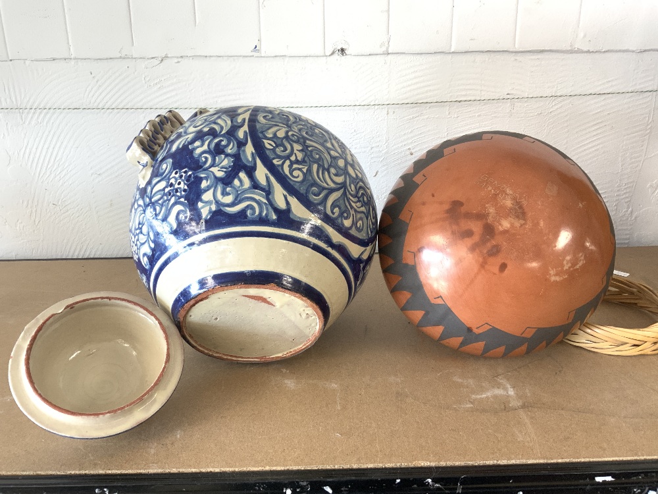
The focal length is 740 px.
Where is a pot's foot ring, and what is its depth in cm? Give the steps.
Pixel: (251, 322)
Edge pixels: (181, 322), (324, 323)
Size in pixels = √((324 - 181)² + (323 - 322)²) = 143 px
True size ≈ 16.1 cm
Distance from the camera = focal length · true size / size in pixels = 740 · 16.1 / 143 = 83.3 cm
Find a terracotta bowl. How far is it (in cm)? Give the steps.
Pixel: (495, 244)
Edge pixels: (381, 220), (612, 268)
Size in pixels = √((612 - 381)² + (268 - 220)²) = 236 px
True size ≈ 26.4 cm
Distance from the camera = focal length · true size / size in pixels = 740 · 26.4 / 236 = 82.8 cm
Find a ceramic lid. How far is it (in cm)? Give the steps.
Pixel: (95, 364)
Edge pixels: (11, 389), (181, 339)
Size in pixels = √((181 - 11)² + (389 - 339)²) = 177 px
True size ≈ 19.6 cm
Distance from the camera = focal length · true size / size in pixels = 740 · 19.6 / 177 = 81.9 cm
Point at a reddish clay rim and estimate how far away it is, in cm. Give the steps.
Pixel: (110, 411)
Edge pixels: (25, 375), (168, 341)
Size in pixels = √((168 - 25)² + (375 - 341)²) = 147 px
True size ≈ 15.3 cm
Distance from the camera = focal length · true size / size in pixels = 740 · 15.3 / 147 = 77.0 cm
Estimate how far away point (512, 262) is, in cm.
80.5
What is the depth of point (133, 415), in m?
0.77
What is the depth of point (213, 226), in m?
0.78
